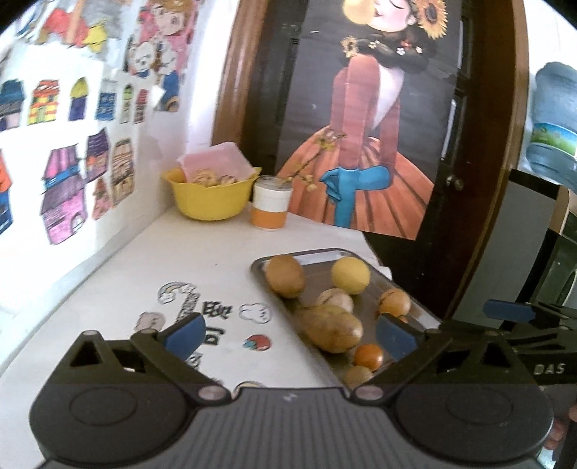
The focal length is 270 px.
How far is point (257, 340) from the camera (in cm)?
29.1
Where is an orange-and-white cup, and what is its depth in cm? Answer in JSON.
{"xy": [271, 196], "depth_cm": 55.2}
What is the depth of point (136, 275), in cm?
34.5
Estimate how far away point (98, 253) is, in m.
0.331
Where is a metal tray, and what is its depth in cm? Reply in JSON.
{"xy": [317, 262], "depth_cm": 48.0}
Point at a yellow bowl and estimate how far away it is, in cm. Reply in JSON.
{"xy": [199, 202], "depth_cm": 51.6}
